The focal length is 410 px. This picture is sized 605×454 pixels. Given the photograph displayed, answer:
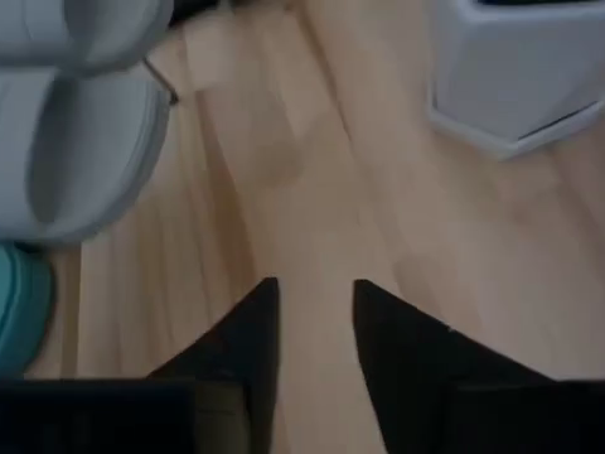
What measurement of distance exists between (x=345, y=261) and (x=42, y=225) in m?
0.217

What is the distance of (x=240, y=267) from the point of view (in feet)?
1.177

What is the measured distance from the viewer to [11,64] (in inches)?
9.51

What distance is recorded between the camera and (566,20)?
20.4 centimetres

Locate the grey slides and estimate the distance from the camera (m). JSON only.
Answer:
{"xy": [37, 139], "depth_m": 0.208}

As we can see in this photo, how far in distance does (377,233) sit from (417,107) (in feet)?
0.398

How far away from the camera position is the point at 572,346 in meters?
0.272

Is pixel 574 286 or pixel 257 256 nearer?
pixel 574 286

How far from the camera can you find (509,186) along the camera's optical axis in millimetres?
319

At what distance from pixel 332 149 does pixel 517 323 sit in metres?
0.202

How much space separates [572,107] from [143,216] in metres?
0.375

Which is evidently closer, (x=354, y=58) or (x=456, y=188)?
(x=456, y=188)

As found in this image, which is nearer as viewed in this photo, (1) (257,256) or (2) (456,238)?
(2) (456,238)

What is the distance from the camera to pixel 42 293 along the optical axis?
8.46 inches

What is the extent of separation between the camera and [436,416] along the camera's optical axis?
0.062 m

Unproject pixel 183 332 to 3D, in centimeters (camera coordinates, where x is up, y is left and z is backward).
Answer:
(-9.3, 10.5, -35.3)

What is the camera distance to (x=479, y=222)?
316 mm

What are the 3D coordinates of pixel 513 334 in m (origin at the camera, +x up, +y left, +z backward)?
(-0.073, -0.143, -0.283)
